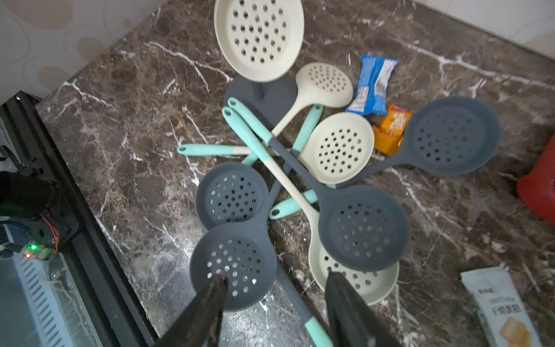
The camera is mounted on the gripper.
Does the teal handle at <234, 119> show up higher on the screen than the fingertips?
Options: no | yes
yes

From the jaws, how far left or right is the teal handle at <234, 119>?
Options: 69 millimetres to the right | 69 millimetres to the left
69 millimetres to the left

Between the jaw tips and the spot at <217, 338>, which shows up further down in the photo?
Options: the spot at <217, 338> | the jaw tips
the spot at <217, 338>

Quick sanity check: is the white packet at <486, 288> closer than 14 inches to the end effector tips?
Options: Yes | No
Yes

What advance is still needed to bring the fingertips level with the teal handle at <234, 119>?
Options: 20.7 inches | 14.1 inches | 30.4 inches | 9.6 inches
9.6 inches

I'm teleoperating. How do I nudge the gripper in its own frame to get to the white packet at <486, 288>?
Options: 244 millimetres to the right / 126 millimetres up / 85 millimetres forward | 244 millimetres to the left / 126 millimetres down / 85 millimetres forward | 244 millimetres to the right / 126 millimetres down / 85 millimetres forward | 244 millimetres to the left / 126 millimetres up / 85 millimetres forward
244 millimetres to the right / 126 millimetres down / 85 millimetres forward

